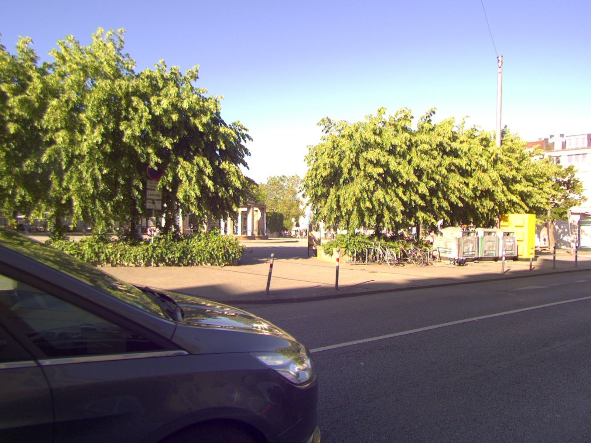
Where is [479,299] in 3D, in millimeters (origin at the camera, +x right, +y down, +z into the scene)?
(4037, 1650, 8052)

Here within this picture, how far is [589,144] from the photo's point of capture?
6745 cm

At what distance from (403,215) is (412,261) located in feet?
6.64

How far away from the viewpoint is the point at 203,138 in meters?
13.6

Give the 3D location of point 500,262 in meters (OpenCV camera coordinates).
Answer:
(9.39, 1.79, 16.84)

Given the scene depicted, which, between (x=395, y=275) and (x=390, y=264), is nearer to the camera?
(x=395, y=275)

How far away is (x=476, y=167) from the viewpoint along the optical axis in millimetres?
18734

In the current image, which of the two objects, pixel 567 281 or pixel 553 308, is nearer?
pixel 553 308

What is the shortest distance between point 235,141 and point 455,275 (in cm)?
965

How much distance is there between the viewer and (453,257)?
1670 centimetres

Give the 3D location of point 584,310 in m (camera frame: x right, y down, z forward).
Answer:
(5.38, 1.60, 6.87)

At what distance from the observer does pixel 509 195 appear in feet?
65.1

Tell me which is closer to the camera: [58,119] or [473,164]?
[58,119]

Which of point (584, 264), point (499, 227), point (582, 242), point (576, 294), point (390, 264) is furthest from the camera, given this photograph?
point (582, 242)

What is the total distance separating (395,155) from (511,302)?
10.0 meters

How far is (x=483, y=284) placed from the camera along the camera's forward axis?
1075 cm

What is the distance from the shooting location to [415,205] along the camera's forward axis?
17.4 metres

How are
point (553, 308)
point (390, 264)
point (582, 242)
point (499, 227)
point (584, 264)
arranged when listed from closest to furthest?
1. point (553, 308)
2. point (390, 264)
3. point (584, 264)
4. point (499, 227)
5. point (582, 242)

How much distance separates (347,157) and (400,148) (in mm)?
2738

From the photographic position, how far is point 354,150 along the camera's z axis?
16243mm

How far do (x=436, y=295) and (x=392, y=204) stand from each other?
7.79m

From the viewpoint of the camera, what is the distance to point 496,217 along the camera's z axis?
20.9 metres

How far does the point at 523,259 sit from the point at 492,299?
1267 centimetres
